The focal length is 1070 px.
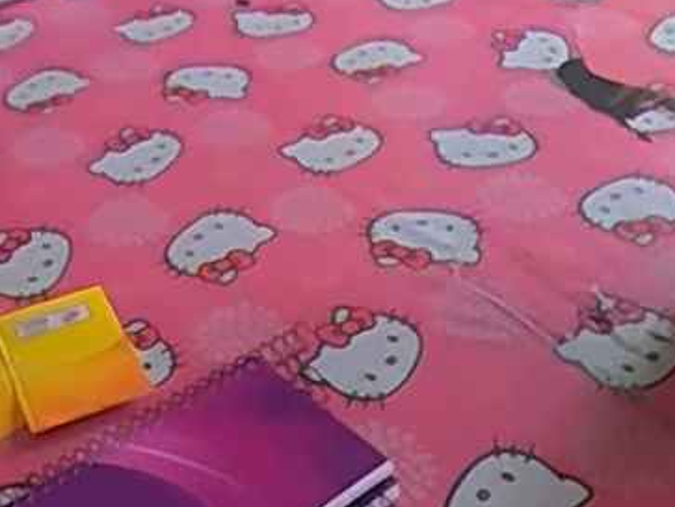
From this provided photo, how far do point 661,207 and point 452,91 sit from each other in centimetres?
23.4

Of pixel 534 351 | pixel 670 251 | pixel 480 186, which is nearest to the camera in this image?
pixel 534 351

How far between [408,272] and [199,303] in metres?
0.149

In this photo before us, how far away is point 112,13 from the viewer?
110.4cm

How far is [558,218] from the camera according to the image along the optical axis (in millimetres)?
807

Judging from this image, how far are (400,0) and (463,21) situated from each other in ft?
0.287

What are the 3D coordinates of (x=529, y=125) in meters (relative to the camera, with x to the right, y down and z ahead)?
(0.161, -0.108, 0.916)

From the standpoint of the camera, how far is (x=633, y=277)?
0.747 meters

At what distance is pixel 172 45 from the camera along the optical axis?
107.0cm

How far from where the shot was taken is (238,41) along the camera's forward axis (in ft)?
3.530

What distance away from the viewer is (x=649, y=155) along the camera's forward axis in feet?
2.848

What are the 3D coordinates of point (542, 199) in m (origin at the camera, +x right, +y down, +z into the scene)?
(0.156, -0.041, 0.826)

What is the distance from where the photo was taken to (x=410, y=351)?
0.701 m

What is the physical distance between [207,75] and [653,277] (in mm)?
470

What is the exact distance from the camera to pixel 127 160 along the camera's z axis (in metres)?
0.900

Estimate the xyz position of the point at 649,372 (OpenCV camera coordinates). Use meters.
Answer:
(0.195, 0.074, 0.673)

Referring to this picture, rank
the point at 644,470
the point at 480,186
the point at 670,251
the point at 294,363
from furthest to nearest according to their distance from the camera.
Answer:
the point at 480,186 → the point at 670,251 → the point at 644,470 → the point at 294,363

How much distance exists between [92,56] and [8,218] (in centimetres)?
26.0

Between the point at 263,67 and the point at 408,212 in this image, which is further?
the point at 263,67

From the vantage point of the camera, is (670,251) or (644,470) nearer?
(644,470)

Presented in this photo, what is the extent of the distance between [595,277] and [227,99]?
0.400m

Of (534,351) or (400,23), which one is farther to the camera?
(400,23)

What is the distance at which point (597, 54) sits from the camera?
1.009 m
